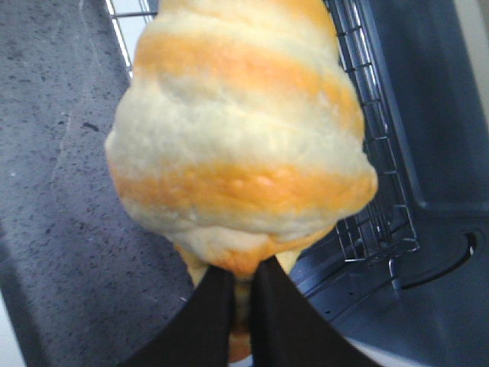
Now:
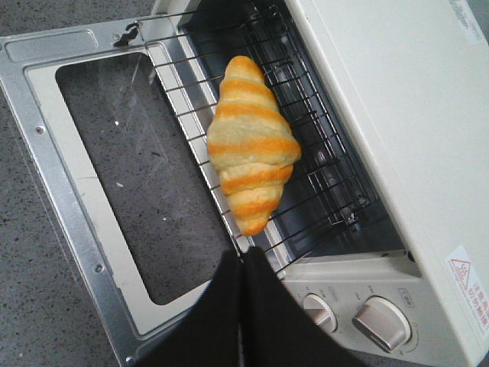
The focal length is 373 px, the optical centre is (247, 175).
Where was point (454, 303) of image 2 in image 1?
out of view
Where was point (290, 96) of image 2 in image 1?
hidden
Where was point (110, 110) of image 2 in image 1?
[15, 39]
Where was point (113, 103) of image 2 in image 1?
[23, 28]
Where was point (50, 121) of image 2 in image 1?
out of view
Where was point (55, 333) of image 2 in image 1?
out of view
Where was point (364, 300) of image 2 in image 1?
out of view
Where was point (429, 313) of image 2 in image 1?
out of view
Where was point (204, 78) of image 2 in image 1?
hidden
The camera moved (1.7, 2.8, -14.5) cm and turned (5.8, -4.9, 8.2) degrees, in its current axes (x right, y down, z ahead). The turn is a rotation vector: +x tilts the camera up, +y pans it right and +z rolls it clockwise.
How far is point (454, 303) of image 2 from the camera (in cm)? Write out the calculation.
Same point in image 1: out of view, so can't triangulate
Depth by eye ≈ 24.7 cm
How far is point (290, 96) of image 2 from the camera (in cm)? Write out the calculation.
Same point in image 1: hidden, so can't triangulate
Depth by eye ≈ 45.2 cm
